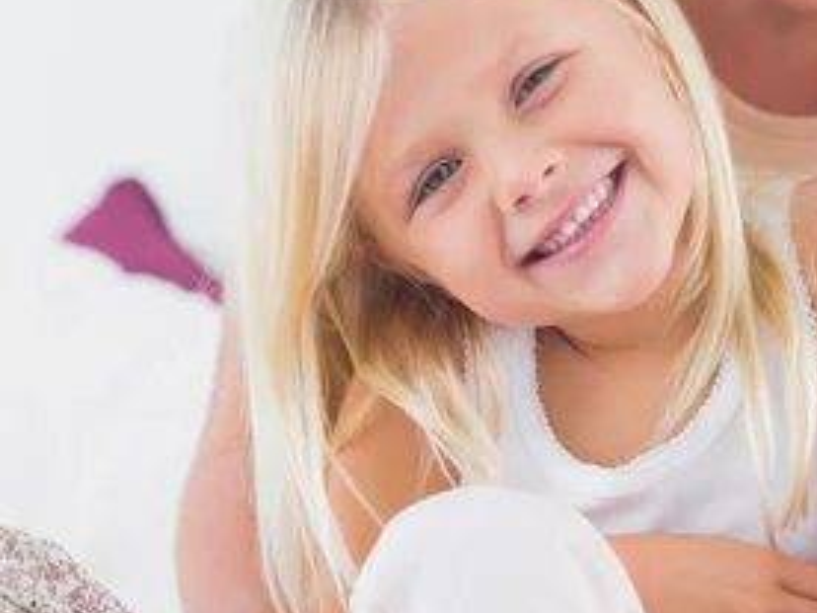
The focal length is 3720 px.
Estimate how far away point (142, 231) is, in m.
2.15
